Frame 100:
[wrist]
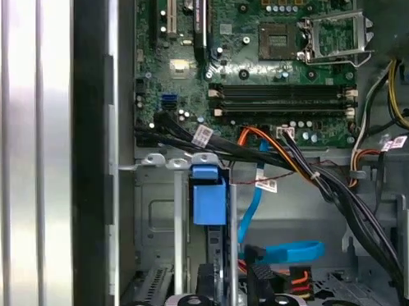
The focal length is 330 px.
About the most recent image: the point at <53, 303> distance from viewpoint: 0.377 metres
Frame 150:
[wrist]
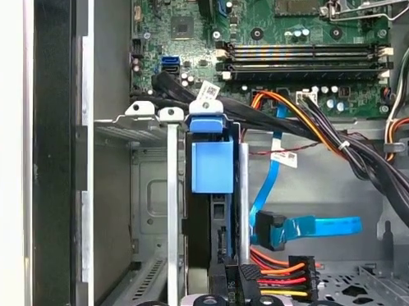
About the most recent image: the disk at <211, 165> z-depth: 0.167 metres
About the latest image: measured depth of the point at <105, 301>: 0.220 metres
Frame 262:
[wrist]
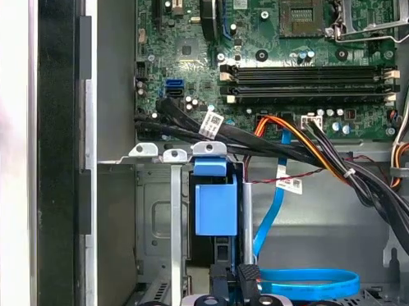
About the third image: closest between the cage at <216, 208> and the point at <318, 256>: The cage at <216, 208>
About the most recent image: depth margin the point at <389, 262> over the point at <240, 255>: 0.082 metres
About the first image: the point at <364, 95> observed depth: 0.368 metres
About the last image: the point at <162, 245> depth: 0.323 metres
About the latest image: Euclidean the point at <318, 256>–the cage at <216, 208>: 0.197 metres
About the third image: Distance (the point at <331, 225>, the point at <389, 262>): 0.066 metres
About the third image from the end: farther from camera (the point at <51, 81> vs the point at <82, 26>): The point at <51, 81>
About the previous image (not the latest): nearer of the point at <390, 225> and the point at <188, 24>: The point at <390, 225>
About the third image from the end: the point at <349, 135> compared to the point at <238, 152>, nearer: The point at <238, 152>
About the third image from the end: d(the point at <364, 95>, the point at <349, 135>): 0.052 metres
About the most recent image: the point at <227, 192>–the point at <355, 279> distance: 0.088 metres
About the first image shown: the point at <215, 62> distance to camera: 0.362 metres
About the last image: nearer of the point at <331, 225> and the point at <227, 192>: The point at <227, 192>
